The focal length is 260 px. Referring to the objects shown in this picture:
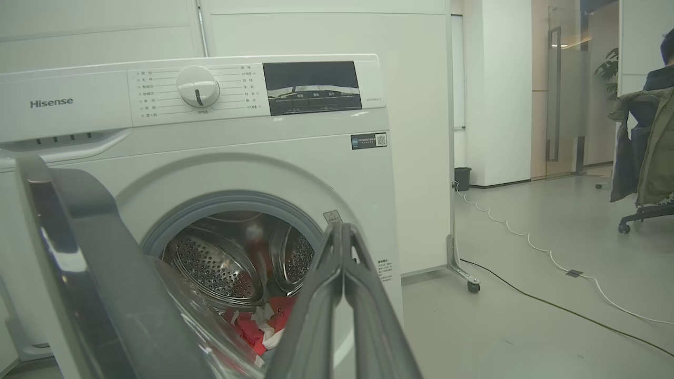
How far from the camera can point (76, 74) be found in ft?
1.004

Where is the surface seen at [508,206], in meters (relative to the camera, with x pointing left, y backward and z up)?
(-1.479, -2.243, -0.034)

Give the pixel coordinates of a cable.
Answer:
(552, 302)

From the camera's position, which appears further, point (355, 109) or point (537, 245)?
point (537, 245)

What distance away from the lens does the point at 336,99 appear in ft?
1.313

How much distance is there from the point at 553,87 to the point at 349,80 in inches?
138.99

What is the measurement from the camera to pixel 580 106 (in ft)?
9.449

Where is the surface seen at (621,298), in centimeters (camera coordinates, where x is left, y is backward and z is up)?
(-109.5, -94.8, -37.2)

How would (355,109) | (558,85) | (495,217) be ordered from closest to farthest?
1. (355,109)
2. (495,217)
3. (558,85)

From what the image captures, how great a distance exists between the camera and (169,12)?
0.729 meters

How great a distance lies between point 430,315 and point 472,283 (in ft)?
0.822

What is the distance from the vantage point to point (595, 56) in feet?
9.022

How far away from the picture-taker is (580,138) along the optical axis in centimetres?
298.1

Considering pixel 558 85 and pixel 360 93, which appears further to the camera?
pixel 558 85

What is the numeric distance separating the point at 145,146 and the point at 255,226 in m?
0.393

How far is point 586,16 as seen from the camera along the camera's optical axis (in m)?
2.634

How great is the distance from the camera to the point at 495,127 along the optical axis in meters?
2.795

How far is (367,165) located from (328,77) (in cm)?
14.9
